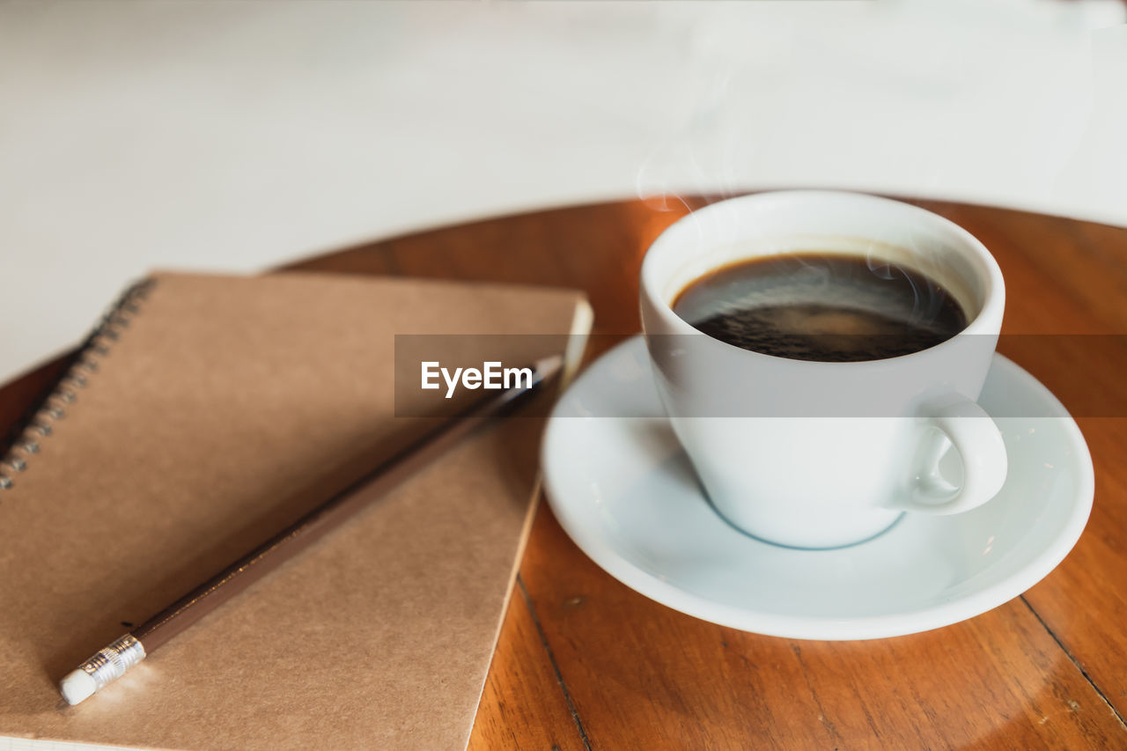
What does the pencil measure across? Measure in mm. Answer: Approx. 7 millimeters.
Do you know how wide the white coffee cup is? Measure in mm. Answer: Approx. 92 millimeters.
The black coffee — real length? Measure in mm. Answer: Approx. 80 millimeters.
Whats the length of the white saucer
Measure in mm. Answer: Approx. 139 millimeters.
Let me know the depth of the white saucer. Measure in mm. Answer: Approx. 344 millimeters.
